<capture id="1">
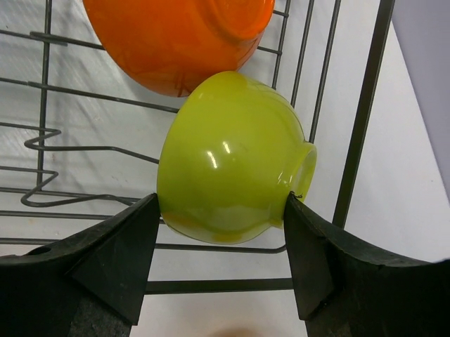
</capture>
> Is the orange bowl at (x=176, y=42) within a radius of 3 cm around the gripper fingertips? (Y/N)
N
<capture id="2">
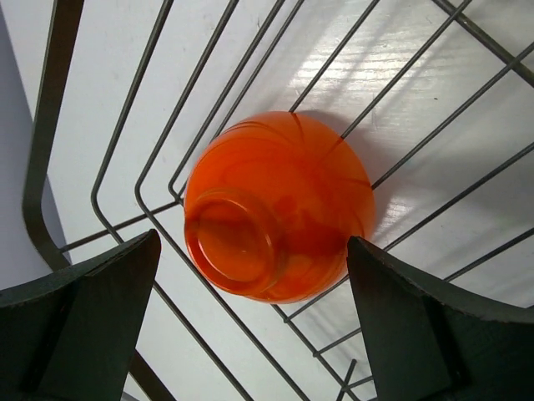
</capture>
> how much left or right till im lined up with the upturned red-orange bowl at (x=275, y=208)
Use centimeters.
Right by 1.0 cm
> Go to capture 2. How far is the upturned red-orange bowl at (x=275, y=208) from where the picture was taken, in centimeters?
13.6 cm
